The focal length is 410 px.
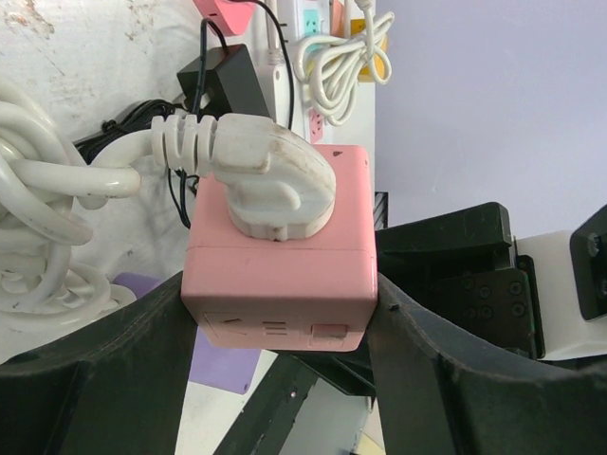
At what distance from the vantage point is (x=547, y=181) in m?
0.73

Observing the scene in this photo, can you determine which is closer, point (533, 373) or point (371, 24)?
point (533, 373)

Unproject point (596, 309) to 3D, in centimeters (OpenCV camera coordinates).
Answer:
(12.1, 3.4, 17.0)

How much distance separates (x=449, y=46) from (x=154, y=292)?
72.6cm

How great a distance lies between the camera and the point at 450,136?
76.3 centimetres

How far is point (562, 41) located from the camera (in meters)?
0.63

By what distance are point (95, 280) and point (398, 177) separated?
743 millimetres

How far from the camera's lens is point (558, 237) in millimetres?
199

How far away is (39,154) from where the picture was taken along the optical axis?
4.84 inches

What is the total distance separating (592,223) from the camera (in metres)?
0.17

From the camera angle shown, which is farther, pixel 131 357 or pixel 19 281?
pixel 19 281

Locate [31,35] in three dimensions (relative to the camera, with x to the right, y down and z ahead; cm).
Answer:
(-12.0, -8.5, 17.7)

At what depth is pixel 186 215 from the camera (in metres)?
0.28

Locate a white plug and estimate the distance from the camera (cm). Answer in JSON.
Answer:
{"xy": [275, 175], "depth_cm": 10.6}

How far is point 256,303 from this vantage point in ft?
0.39

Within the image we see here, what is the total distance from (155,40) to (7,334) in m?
0.18

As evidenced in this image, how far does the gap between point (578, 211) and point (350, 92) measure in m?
0.55

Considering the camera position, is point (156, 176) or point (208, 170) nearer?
point (208, 170)

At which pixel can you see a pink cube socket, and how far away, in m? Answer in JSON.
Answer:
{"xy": [280, 265], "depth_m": 0.119}
